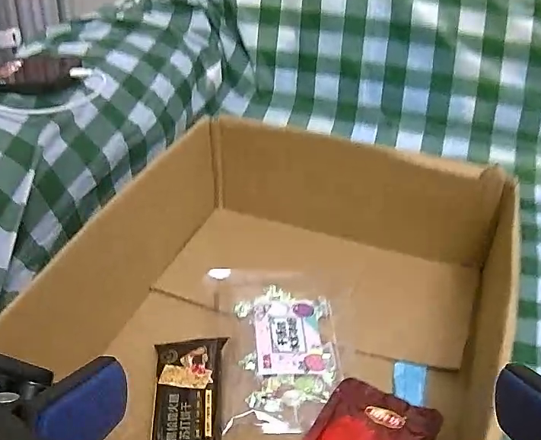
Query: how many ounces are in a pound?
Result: there are 16 ounces in a pound.
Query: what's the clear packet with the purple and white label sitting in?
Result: a cardboard box
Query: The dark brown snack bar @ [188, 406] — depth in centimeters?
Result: 36.2cm.
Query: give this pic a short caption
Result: packets in an open cardboard box
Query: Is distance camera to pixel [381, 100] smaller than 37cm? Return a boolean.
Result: False
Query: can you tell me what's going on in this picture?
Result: an open cardboard box with a few colorful packets inside sits by a green and white checkered cloth, with blue gripper tips at the edges.
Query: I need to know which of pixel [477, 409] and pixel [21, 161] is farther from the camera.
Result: Pixel [21, 161].
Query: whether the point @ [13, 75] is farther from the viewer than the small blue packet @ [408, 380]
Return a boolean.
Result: True
